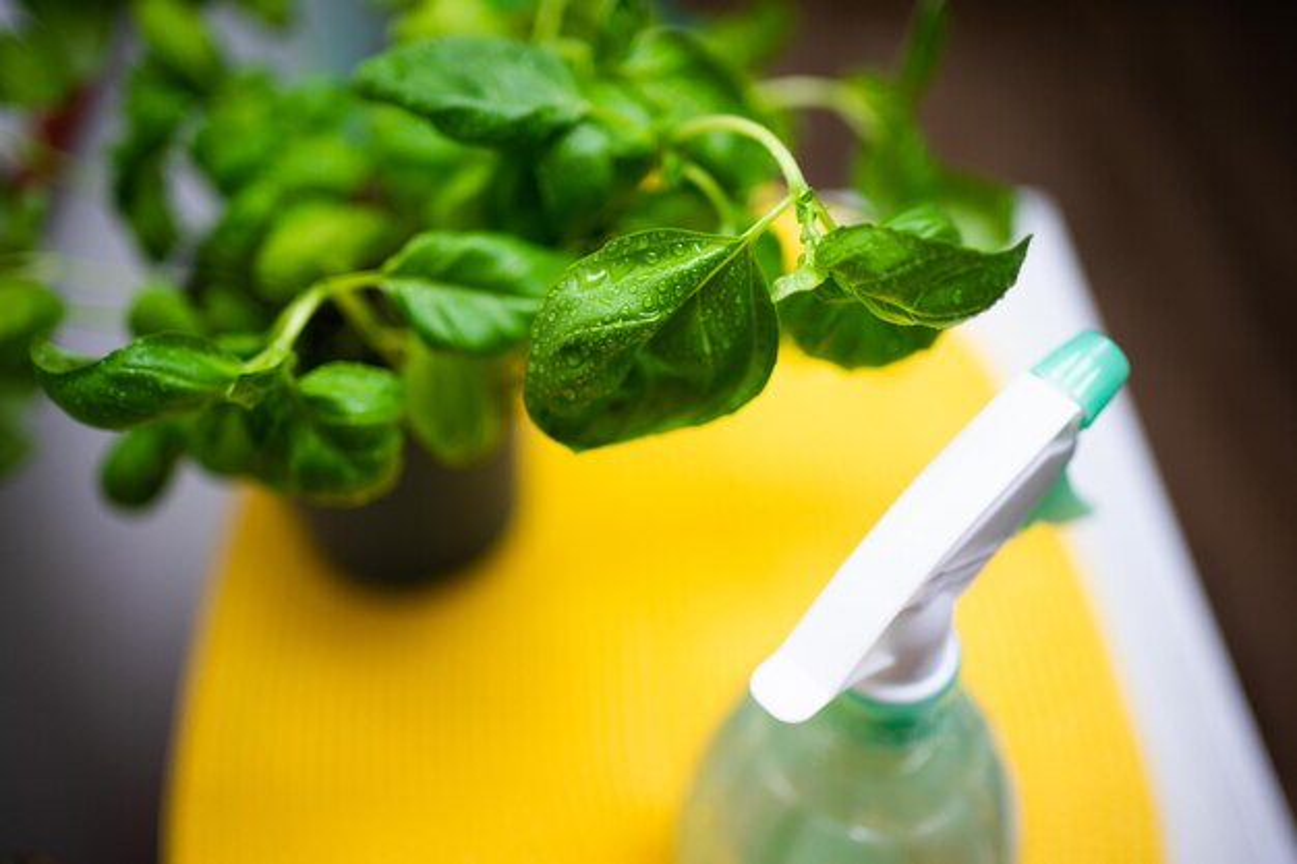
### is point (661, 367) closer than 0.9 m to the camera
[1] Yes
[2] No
1

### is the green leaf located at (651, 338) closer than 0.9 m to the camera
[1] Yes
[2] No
1

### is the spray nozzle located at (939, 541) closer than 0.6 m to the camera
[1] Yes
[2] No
1

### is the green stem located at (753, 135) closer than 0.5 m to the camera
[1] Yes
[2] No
1

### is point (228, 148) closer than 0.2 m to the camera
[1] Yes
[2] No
2

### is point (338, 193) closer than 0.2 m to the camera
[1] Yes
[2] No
2

